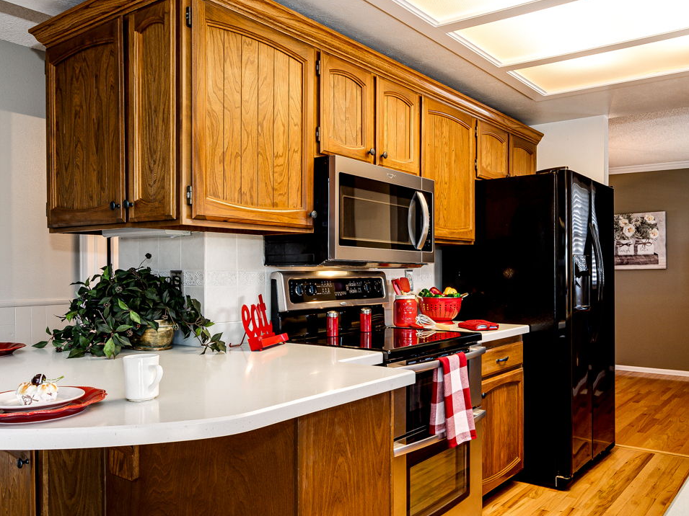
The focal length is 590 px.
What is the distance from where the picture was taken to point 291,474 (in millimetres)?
1469

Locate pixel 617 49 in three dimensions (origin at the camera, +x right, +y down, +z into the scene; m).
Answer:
(1.34, -1.01, 2.84)

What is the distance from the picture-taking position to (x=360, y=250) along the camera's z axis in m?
2.58

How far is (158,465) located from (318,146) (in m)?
1.38

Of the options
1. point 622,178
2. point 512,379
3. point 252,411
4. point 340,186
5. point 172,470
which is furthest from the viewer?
point 622,178

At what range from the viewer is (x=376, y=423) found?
1712mm

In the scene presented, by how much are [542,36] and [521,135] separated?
1.31 metres

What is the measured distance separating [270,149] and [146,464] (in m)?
1.19

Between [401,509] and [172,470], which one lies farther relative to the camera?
[401,509]

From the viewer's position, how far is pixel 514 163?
400cm

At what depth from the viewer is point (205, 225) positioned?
2.11 metres

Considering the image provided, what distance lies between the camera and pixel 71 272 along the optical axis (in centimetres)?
368

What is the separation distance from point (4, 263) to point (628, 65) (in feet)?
11.6

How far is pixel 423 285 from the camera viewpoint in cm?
357

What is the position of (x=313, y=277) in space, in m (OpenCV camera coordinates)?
(-0.13, 0.10, 2.69)

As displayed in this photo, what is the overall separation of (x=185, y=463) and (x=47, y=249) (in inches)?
91.4

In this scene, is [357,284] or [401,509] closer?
[401,509]

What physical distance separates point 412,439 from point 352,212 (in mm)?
980

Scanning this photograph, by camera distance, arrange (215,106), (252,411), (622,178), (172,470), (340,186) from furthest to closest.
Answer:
(622,178)
(340,186)
(215,106)
(172,470)
(252,411)

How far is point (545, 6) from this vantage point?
244 centimetres

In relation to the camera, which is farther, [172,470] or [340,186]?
[340,186]

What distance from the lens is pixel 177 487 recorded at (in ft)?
5.71

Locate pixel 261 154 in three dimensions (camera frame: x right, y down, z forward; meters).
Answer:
(-0.30, -0.38, 2.28)
